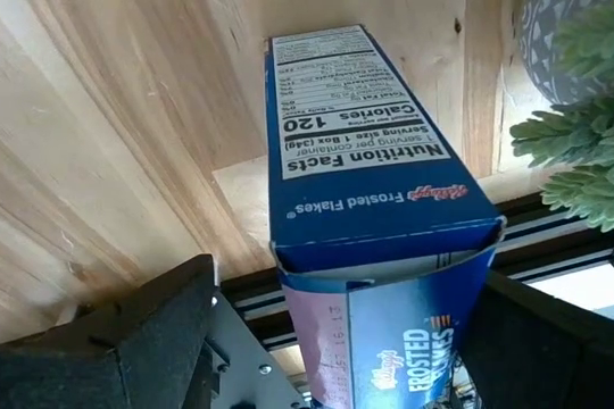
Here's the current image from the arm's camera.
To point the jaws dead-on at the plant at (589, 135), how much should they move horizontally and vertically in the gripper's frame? The gripper should go 7.2 centimeters to the right and 3.8 centimeters up.
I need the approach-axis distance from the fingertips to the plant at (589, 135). The plant at (589, 135) is 0.7 centimeters ahead.
